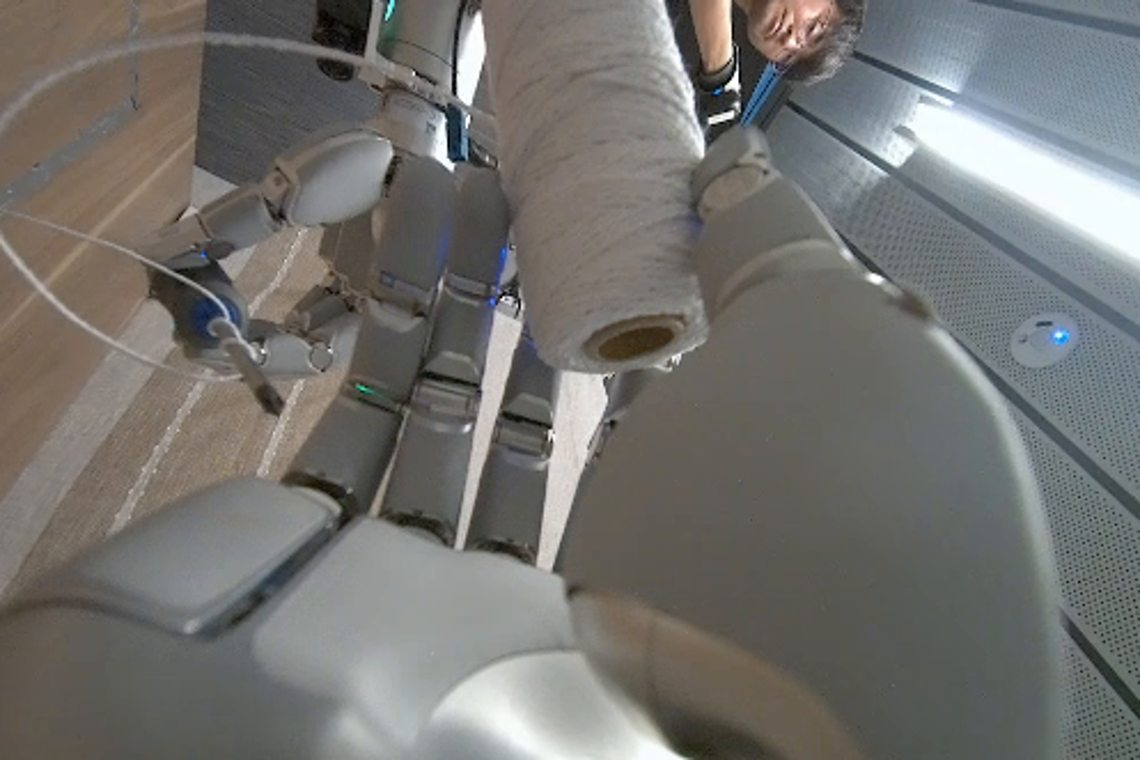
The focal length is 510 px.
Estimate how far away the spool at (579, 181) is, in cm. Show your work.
True span ≈ 4.4 cm
Endpoints: (506, 192), (696, 166)
Apparent span = √((696 − 506)² + (192 − 166)²) = 192 px
Distance from the camera = focal length × true span / apparent span = 510 × 4.4 / 192 = 11.7 cm
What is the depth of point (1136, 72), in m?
1.04
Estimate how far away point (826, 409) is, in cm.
6.1
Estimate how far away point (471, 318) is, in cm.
11.7
